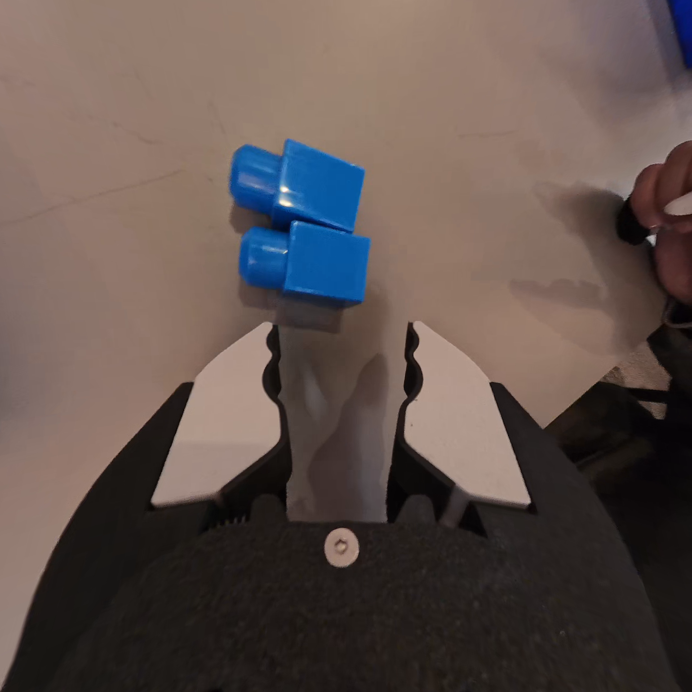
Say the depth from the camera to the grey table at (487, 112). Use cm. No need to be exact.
Its depth is about 19 centimetres.
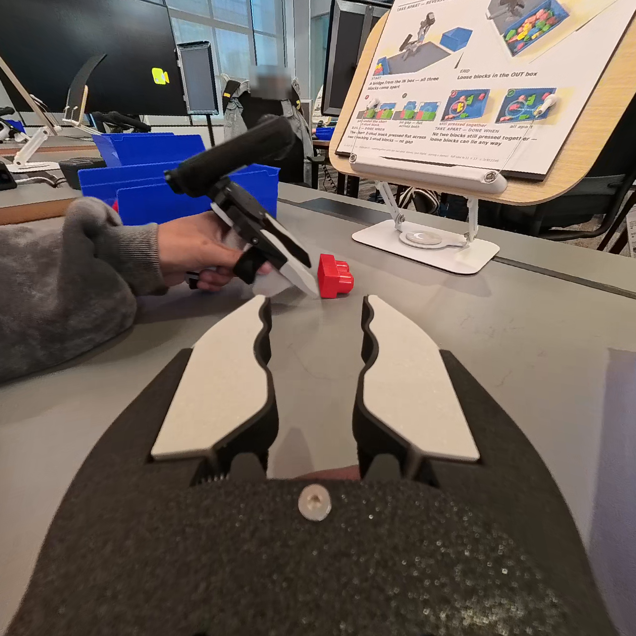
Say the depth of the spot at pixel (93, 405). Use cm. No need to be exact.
Its depth is about 21 centimetres.
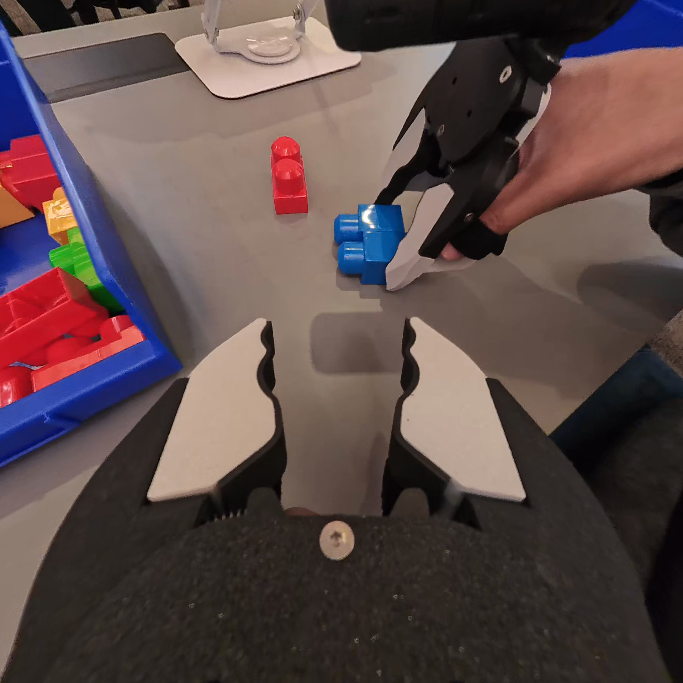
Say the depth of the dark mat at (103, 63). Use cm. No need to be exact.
Its depth is about 38 centimetres.
